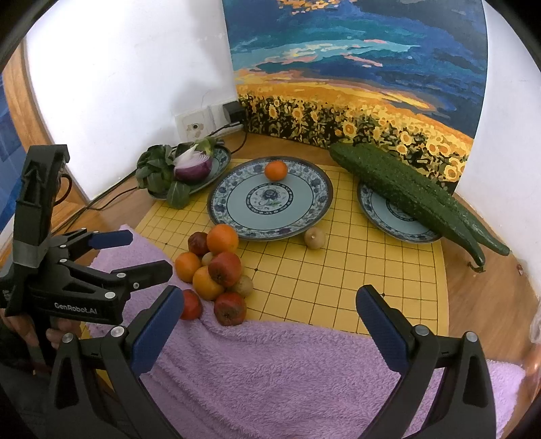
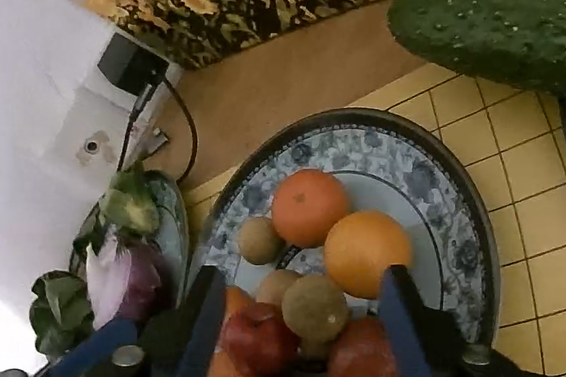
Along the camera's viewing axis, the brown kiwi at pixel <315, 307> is 14.1 cm out.
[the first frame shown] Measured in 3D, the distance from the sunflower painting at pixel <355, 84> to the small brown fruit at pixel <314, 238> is 26.3 cm.
